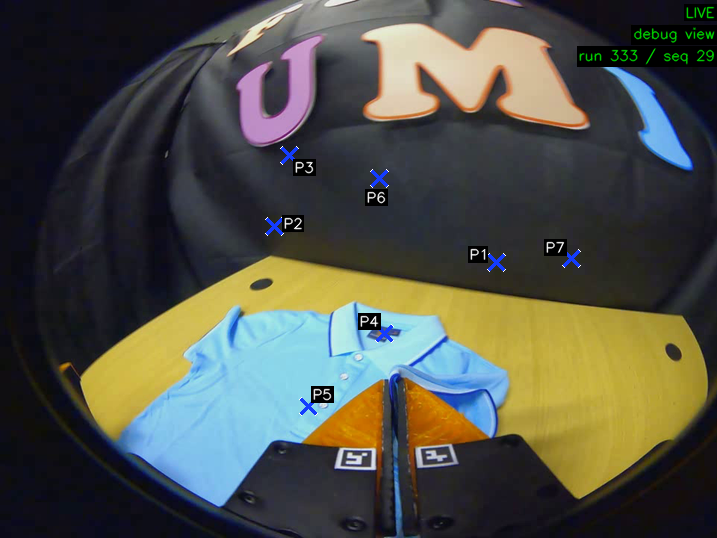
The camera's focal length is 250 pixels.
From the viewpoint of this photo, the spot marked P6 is 37.5 cm away.
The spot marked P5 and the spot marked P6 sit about 38.7 cm from each other.
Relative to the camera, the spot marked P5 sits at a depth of 21.3 cm.
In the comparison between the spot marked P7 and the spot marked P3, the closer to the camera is the spot marked P7.
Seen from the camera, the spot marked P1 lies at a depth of 35.9 cm.
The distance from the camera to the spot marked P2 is 54.5 cm.
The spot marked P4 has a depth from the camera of 32.4 cm.
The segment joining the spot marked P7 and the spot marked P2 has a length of 62.4 cm.
